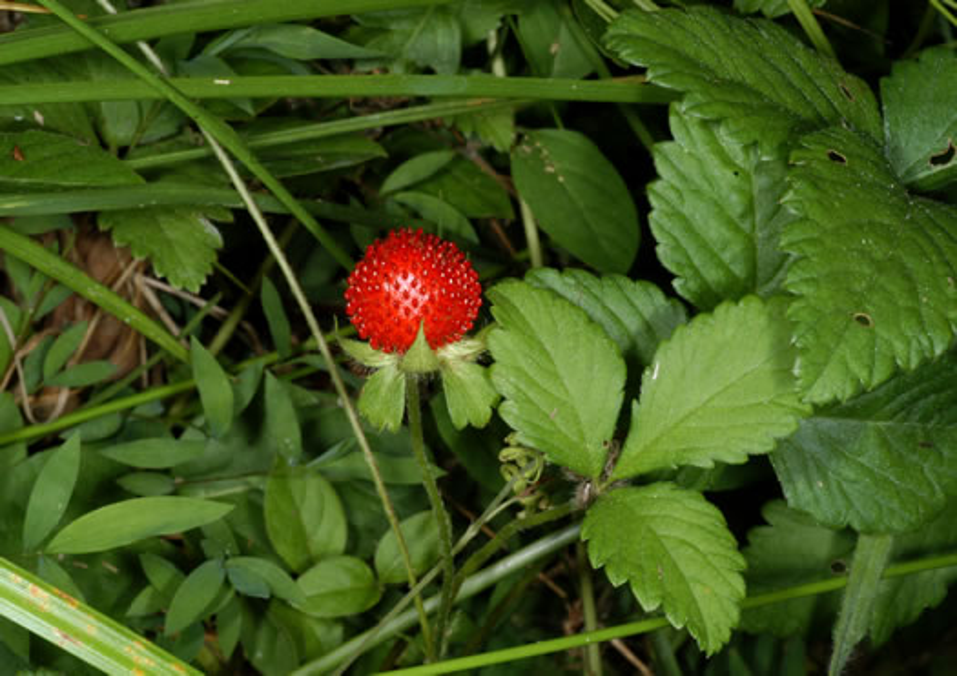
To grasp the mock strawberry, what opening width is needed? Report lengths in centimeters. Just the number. 1.3
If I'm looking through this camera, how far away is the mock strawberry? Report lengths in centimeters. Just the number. 14.7
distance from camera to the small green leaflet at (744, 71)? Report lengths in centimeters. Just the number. 15.2
